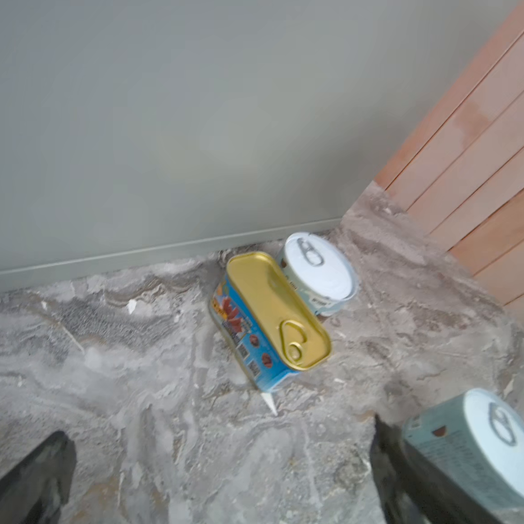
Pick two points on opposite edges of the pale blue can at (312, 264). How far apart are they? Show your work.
Actual span ≈ 7.6 cm
Edges: (290, 235), (344, 304)
Apparent span = √((344 - 290)² + (304 - 235)²) = 88 px
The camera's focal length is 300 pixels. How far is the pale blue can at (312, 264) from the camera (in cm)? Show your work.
Depth = focal length · actual span / apparent span = 300 · 7.6 / 88 = 25.9 cm
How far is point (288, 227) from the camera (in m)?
0.38
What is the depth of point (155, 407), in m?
0.21
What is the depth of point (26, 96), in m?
0.14
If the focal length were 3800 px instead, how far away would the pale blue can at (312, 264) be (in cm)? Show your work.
Depth = focal length · actual span / apparent span = 3800 · 7.6 / 88 = 328.2 cm
